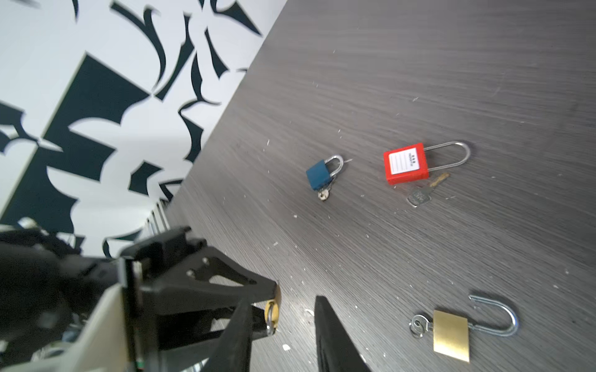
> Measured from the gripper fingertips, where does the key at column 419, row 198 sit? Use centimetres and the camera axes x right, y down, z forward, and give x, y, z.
(16.6, -3.9, 16.1)
